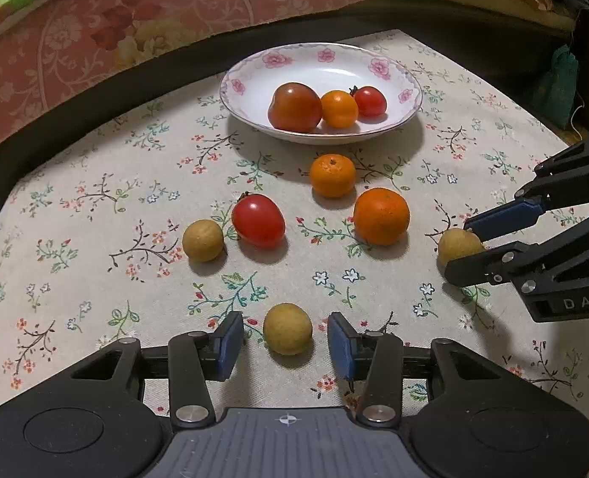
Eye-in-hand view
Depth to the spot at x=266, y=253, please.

Approximately 19.9 cm.

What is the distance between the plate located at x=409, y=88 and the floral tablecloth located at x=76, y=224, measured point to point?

roughly 31.7 cm

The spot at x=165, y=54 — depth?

It's roughly 28.4 cm from the lens.

